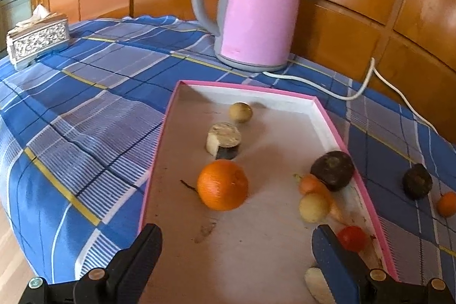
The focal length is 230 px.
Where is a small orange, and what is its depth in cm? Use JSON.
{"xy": [222, 185], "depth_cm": 16.6}
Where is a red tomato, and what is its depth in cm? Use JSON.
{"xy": [352, 238], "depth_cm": 16.7}
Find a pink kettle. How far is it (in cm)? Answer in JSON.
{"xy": [258, 4], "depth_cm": 30.6}
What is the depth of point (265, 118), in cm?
29.0
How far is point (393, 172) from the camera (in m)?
0.277
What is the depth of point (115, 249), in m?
0.151
